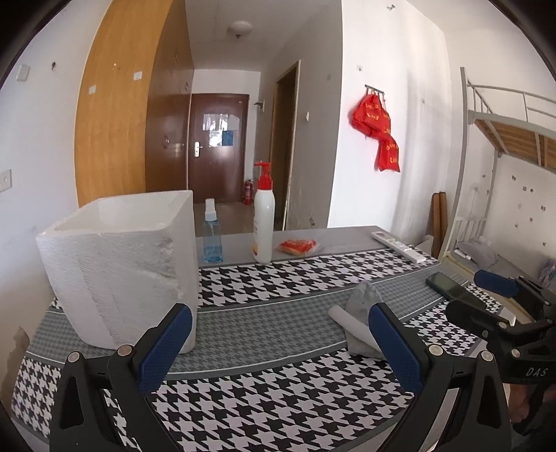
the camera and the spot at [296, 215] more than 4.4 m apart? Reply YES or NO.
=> NO
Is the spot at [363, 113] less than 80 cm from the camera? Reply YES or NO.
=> NO
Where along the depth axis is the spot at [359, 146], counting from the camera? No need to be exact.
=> Roughly 137 cm from the viewpoint.
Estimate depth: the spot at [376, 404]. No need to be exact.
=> Close to 16 cm.
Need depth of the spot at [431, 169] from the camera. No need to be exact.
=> Around 170 cm.
